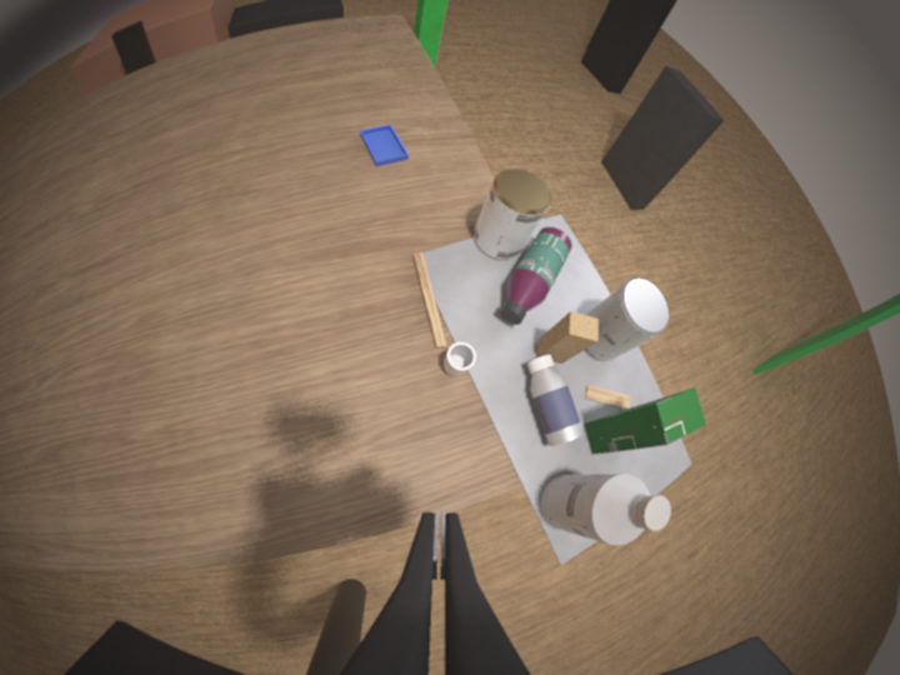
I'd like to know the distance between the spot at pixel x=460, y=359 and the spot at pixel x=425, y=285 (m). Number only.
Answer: 0.10
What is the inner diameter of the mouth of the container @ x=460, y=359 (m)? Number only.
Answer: 0.03
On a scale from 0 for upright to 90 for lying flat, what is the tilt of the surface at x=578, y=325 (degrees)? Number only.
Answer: 90
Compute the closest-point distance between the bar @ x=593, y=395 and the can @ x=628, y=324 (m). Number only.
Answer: 0.04
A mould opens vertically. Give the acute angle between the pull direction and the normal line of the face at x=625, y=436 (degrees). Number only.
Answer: 90
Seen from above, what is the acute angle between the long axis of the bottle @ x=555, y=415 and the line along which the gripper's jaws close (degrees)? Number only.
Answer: 71
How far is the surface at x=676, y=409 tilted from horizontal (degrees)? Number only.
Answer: 0
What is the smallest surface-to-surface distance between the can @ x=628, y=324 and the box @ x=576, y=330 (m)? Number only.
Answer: 0.03
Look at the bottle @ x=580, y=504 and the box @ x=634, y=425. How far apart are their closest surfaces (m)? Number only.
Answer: 0.03
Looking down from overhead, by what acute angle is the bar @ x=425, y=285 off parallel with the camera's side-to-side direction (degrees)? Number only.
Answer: 75
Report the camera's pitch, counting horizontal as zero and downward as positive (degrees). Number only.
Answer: 68
